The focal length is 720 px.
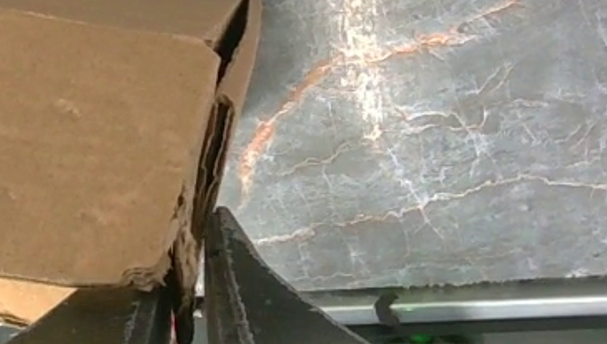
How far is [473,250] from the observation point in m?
0.353

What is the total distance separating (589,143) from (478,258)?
7.1 cm

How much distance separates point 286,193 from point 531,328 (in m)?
0.133

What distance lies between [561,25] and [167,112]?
0.770ft

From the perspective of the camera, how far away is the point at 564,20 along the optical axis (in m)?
0.319

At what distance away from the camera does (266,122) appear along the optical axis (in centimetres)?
33.0

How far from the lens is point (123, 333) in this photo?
8.5 cm

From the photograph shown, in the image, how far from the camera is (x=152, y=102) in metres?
0.134

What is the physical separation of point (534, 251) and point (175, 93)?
25.8cm

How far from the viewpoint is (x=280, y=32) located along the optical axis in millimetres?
316

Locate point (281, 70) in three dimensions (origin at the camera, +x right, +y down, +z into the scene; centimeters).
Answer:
(-1.1, -4.6, 32.2)

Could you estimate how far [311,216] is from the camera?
346 millimetres

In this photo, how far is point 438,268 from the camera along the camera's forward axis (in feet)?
1.167

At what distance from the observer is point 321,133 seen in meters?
0.332

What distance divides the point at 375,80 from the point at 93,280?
9.18 inches

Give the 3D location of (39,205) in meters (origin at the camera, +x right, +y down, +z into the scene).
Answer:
(-0.044, 0.006, 0.116)

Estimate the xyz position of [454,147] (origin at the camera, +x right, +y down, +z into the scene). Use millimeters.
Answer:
(66, -12, 336)

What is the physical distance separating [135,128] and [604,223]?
0.277 meters
